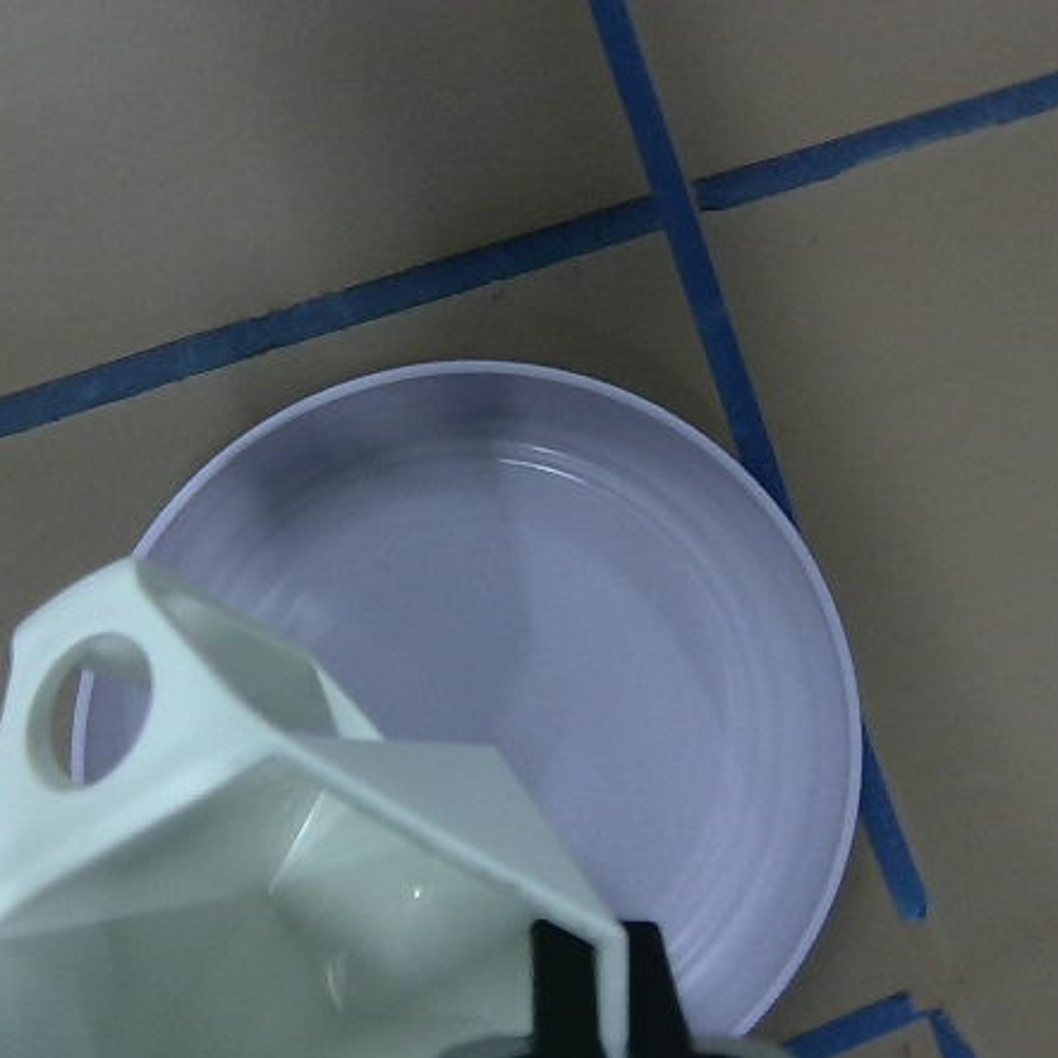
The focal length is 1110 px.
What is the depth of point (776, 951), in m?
0.29
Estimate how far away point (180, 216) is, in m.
0.29
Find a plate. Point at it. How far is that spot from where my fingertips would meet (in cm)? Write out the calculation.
Where the fingertips would meet: at (606, 976), depth ≈ 16.0 cm
Plate: at (523, 561), depth ≈ 29.9 cm
Forward = object depth - fingertip depth = 29.9 - 16.0 = 13.9 cm
Right of the fingertips ≈ -1.2 cm
Down from the fingertips ≈ -6.2 cm
Total distance = sqrt(forward^2 + right^2 + down^2) = sqrt(13.9^2 + (-1.2)^2 + (-6.2)^2) = 15.3 cm
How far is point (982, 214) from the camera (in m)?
0.32
